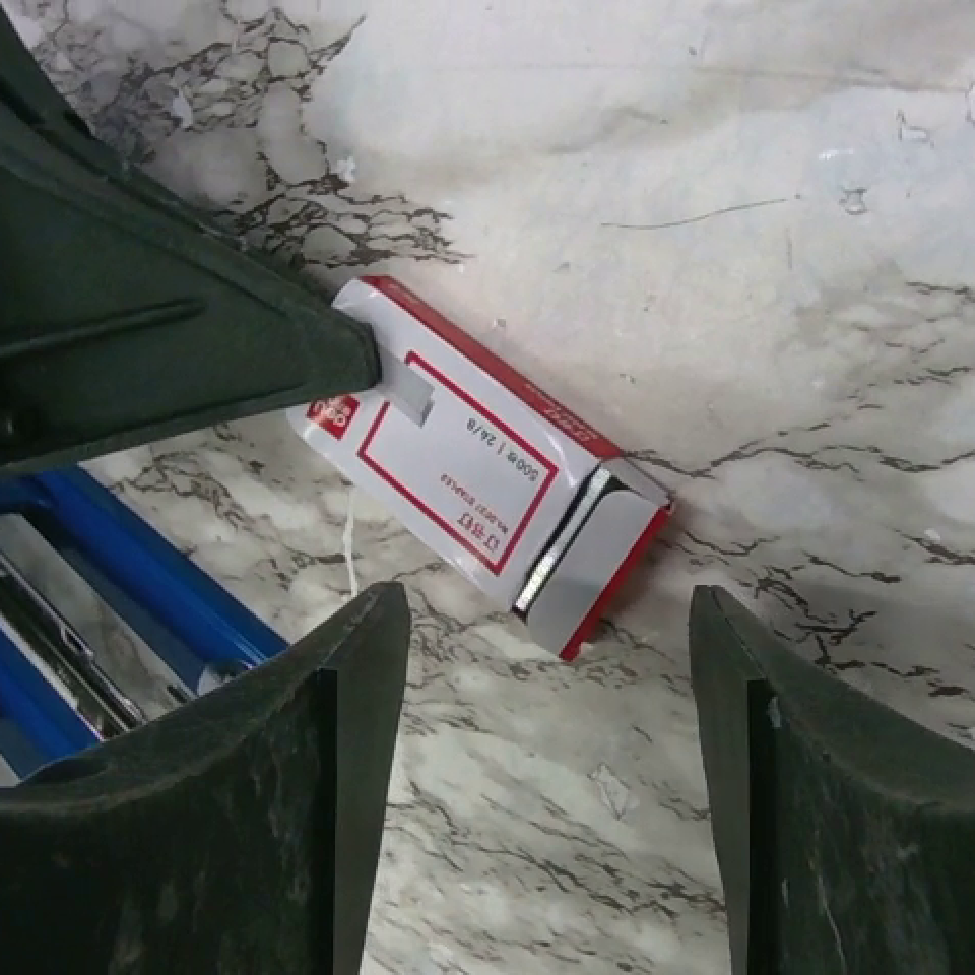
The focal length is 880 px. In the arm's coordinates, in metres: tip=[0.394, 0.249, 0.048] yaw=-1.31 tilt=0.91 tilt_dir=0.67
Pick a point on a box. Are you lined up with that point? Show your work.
Box: pixel (510, 486)
Spot straight below the gripper: (608, 584)
Error right in the image: about -0.020 m
Error up in the image: about 0.019 m
Image right, in the arm's axes = (cos(yaw), sin(yaw)) = (cos(-1.31), sin(-1.31)) = (0.258, -0.966)
Image up, in the arm's axes = (-sin(yaw), cos(yaw)) = (0.966, 0.258)
Move = error right * image right + error up * image up = -0.020 * (0.258, -0.966) + 0.019 * (0.966, 0.258) = (0.013, 0.024) m
Target = tip + move = (0.394, 0.249) + (0.013, 0.024) = (0.407, 0.273) m
Distance to move = sqrt(0.013^2 + 0.024^2) = 0.027 m
Lined up (within 0.02 m)? 0.027 >= 0.02, so no
